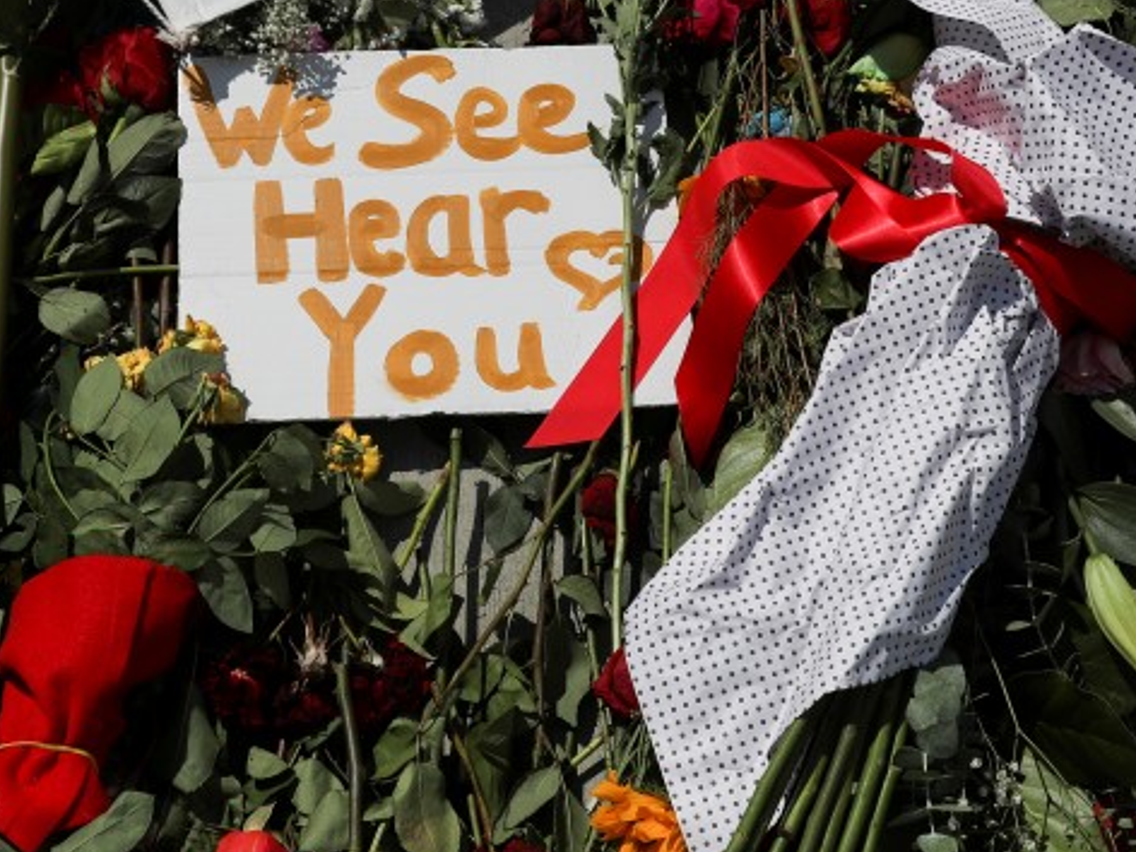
| distance from the ribbon bow located at (1002,277) to the red ribbon located at (771,246) | 0.12 m |
| distance from pixel (472,330) to pixel (559,653) | 0.19 m |
| distance from pixel (162,487) to pixel (624,381) | 0.25 m |
